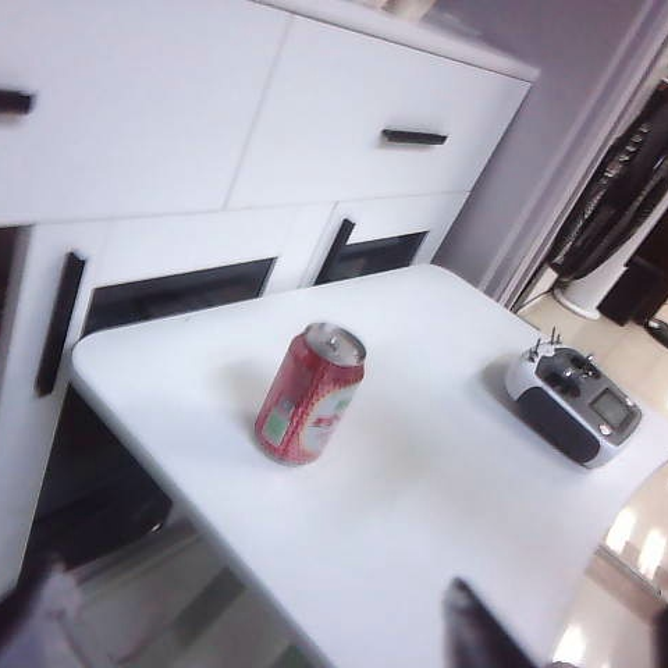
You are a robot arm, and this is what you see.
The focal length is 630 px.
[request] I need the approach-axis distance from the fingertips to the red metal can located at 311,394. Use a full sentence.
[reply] The along-axis distance from the fingertips to the red metal can located at 311,394 works out to 13.4 in.
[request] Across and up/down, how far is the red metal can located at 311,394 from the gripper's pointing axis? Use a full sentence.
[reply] The alignment correction needed for the red metal can located at 311,394 in the gripper's own frame is 0.3 in to the right and 7.7 in down.
